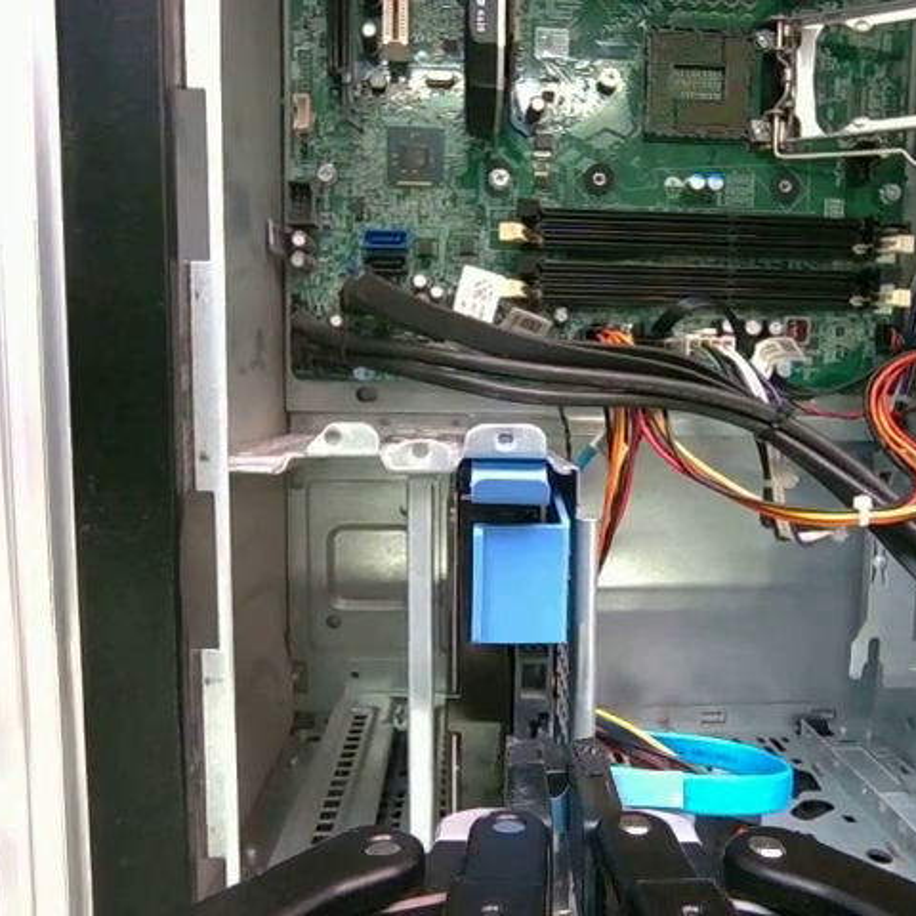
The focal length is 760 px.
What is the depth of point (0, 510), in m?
0.308
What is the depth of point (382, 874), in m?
0.101
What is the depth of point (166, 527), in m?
0.141
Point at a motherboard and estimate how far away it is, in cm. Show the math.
Location: (560, 147)
Edge pixels: (289, 193), (903, 193)
Size in pixels = 903 - 289 = 614 px
True size: about 24.2 cm
Distance from the camera = focal length * true size / size in pixels = 760 * 24.2 / 614 = 30.0 cm
